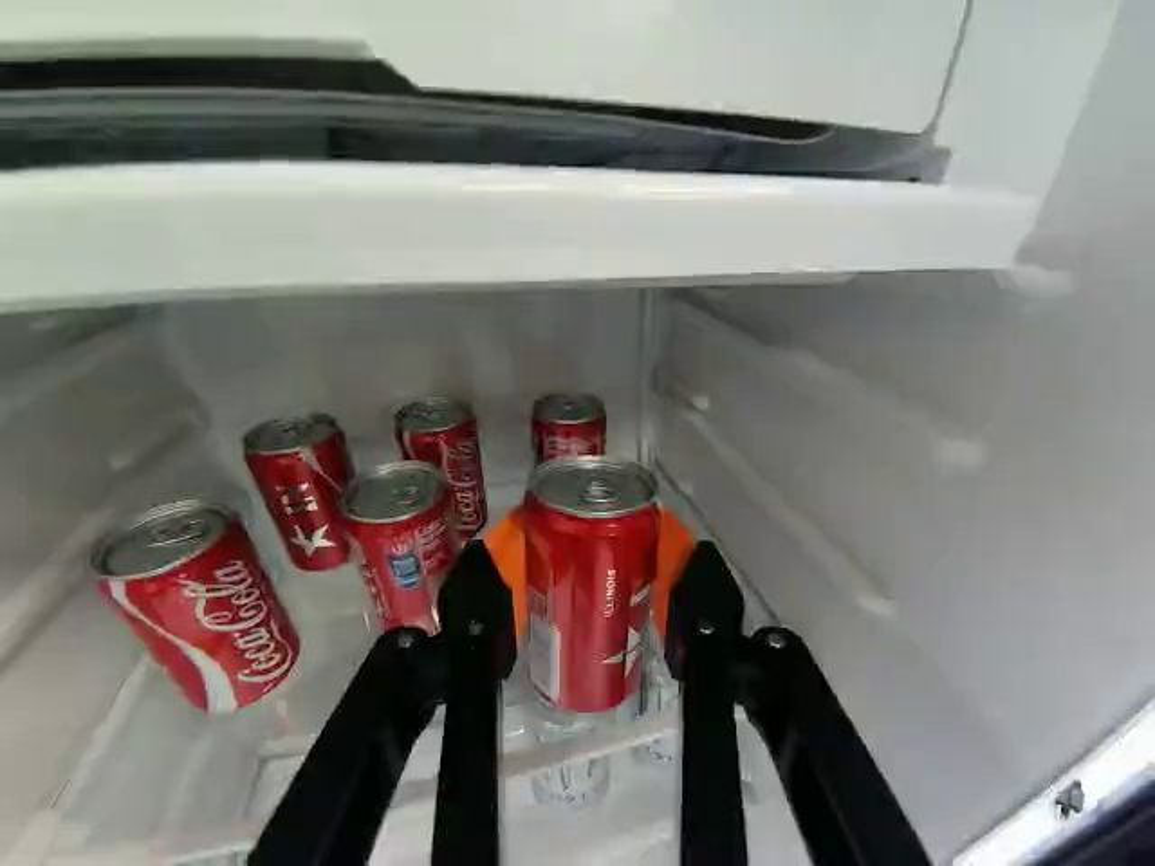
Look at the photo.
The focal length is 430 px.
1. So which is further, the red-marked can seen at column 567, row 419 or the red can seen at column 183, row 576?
red-marked can
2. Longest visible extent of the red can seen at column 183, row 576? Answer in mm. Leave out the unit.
110
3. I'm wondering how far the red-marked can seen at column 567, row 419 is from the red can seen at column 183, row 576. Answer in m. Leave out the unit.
0.218
